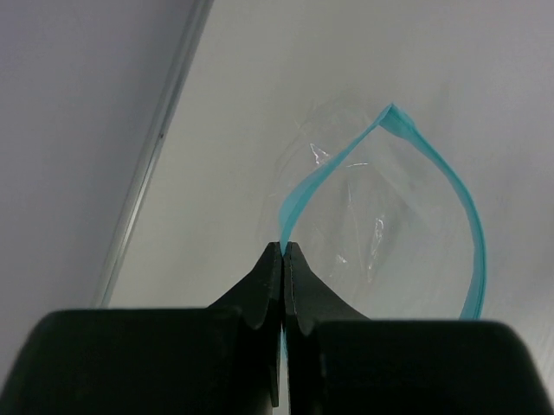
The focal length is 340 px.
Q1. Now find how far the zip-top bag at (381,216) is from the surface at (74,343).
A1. 28.2 cm

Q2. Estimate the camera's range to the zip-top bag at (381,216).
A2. 29.3 cm

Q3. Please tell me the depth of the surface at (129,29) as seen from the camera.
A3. 40.0 cm

